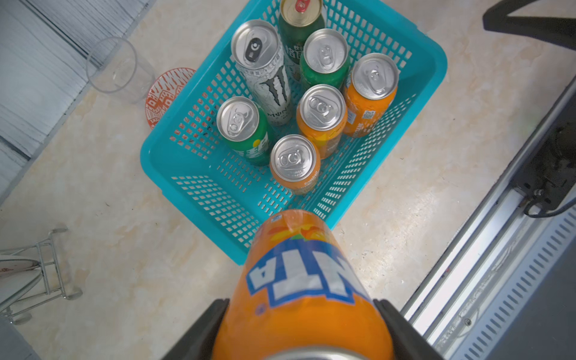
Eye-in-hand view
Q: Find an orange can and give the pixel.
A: (299, 274)
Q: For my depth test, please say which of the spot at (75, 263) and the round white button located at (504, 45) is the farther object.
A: round white button not found
